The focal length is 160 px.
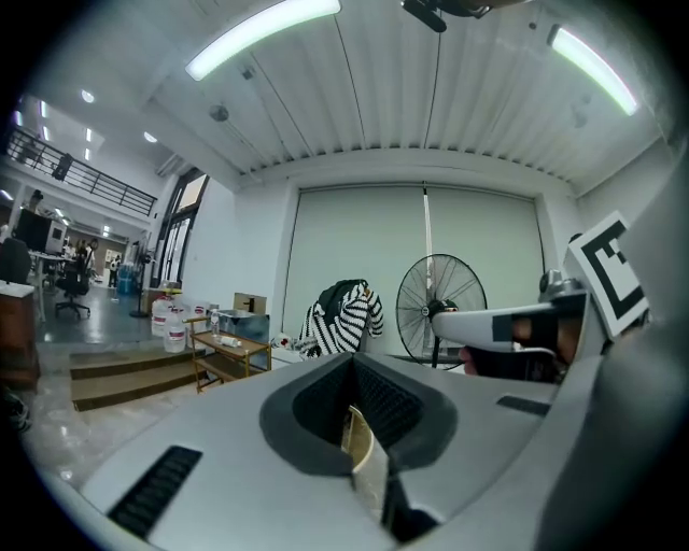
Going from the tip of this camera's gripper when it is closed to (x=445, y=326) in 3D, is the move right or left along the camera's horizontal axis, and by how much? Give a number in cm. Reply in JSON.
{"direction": "right", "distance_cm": 8.1}

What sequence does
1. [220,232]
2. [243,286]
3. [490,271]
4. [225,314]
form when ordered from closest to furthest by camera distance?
[225,314] < [490,271] < [243,286] < [220,232]

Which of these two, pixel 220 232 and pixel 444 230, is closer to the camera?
pixel 444 230

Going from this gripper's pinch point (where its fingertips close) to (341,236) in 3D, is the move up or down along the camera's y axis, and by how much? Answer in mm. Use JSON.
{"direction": "up", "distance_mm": 528}

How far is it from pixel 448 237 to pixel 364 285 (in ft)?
3.870

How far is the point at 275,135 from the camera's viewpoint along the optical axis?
4.876 ft

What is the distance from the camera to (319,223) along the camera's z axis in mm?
2041

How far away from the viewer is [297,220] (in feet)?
6.994

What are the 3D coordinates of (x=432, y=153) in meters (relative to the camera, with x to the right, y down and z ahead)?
(1.030, -1.474, 1.556)

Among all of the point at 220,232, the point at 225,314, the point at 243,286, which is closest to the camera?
the point at 225,314

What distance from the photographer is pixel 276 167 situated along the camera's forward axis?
2.019m

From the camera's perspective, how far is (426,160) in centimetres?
156.4

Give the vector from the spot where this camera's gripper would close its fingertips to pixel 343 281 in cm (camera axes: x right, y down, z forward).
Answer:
(-3.1, -0.2, 123.2)

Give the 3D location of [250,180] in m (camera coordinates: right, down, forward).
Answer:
(-1.535, -1.516, 2.151)

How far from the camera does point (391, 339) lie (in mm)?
1641

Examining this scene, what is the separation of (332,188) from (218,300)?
2.293m

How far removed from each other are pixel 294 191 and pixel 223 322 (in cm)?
186.7

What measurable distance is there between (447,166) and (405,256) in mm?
1211

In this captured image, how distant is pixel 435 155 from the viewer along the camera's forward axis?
154.6cm

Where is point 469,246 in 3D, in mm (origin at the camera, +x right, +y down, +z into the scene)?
(1396, -321, 1575)

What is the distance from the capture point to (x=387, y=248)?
5.871 ft

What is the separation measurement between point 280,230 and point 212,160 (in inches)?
59.73

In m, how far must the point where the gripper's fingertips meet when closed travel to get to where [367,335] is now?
1.712

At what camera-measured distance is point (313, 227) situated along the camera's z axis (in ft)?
6.728

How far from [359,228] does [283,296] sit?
4.121 ft

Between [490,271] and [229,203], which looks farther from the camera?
[229,203]
